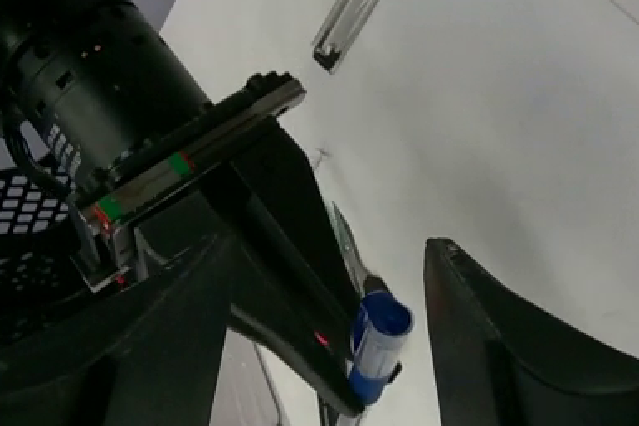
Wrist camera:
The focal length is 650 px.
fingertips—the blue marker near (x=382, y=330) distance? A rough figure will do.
1 in
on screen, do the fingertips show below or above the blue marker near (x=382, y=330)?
above
